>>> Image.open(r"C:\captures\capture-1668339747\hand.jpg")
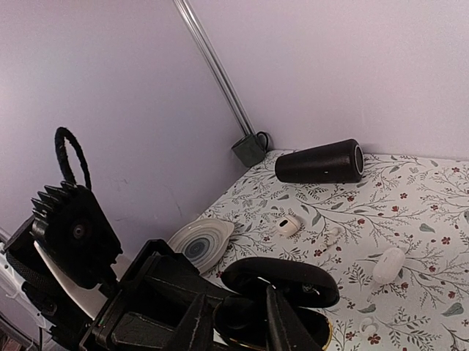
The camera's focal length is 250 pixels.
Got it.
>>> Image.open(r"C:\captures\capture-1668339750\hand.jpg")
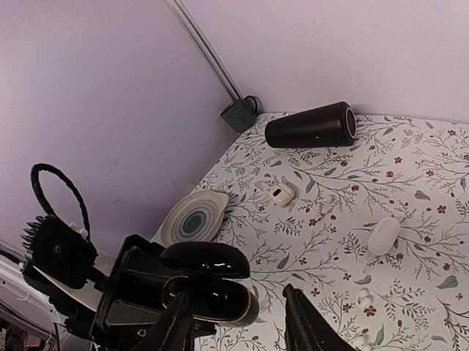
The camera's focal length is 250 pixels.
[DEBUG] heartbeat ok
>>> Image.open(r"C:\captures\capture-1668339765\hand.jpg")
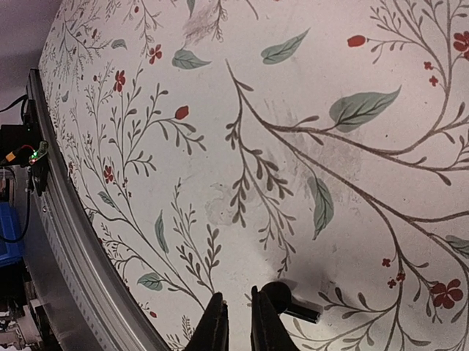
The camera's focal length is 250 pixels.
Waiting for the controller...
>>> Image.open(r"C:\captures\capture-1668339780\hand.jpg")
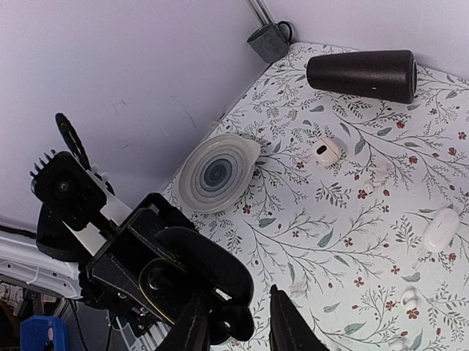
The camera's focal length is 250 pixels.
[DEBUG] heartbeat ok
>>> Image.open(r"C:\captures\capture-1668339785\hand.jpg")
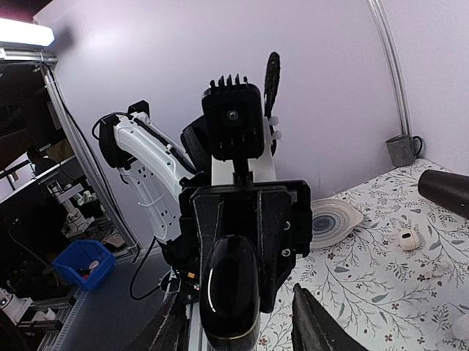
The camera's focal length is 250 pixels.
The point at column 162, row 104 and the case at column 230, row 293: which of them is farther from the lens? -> The point at column 162, row 104 sits farther back.
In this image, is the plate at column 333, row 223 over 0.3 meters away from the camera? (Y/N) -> Y
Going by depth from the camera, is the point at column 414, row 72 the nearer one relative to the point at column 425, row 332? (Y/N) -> N
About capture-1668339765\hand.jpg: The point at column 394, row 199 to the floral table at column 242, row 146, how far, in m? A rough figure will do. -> They're about 0.07 meters apart.
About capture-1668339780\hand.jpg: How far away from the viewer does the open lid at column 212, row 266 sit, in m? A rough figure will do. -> It's about 0.09 meters away.
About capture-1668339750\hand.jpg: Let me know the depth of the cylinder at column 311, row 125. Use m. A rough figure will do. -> Looks like 0.52 meters.
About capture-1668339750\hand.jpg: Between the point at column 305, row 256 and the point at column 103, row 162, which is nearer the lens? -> The point at column 305, row 256 is nearer.
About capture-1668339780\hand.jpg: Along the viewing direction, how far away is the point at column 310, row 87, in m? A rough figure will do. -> It's 0.52 meters away.
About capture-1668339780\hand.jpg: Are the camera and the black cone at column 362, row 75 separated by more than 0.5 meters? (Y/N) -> N
